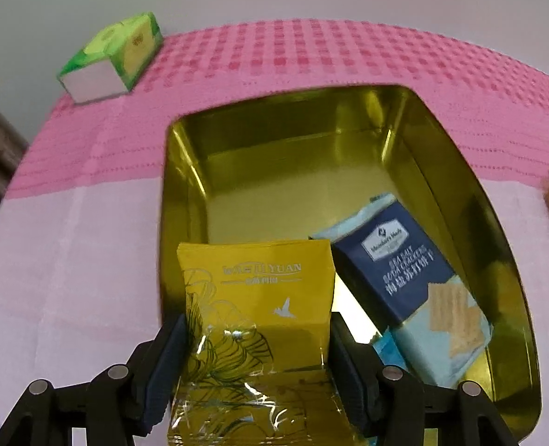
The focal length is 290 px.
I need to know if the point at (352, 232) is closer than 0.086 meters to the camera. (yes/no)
No
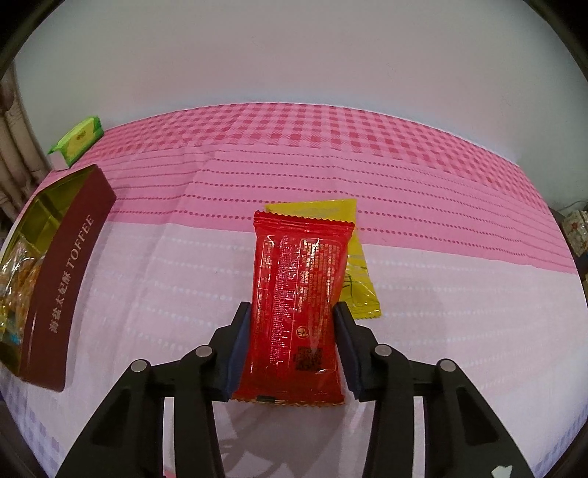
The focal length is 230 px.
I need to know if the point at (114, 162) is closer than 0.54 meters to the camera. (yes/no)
Yes
